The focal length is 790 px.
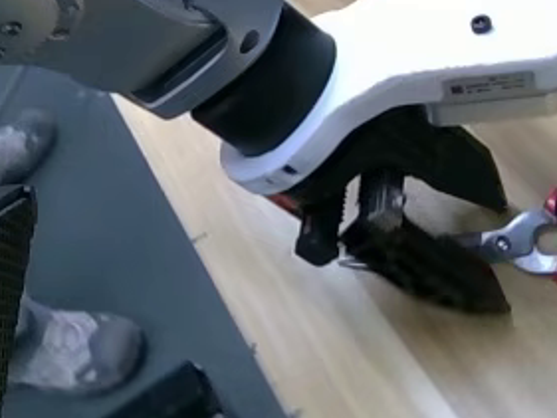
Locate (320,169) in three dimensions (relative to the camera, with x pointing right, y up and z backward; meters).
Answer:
(0.013, 0.013, -0.256)

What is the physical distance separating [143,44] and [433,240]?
0.134 m

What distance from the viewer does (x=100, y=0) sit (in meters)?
0.188

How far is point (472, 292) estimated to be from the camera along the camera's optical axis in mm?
298

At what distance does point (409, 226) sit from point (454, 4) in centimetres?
8.6

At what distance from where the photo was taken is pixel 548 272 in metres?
0.308

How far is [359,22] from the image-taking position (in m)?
0.235

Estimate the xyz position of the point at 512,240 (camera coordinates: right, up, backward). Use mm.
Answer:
(91, -12, -316)

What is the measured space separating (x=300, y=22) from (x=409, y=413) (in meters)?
0.154

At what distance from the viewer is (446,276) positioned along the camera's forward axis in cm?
29.2

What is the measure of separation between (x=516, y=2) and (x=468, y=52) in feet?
0.064

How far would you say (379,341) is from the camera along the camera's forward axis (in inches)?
12.61

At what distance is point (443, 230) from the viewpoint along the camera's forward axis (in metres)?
0.339

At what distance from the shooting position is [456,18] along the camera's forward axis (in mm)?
221

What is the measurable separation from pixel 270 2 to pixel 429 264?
0.116 m

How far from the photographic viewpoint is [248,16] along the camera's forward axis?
216 millimetres

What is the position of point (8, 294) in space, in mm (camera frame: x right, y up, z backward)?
(-31, -10, -90)

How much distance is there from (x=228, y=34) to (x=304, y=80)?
0.033m
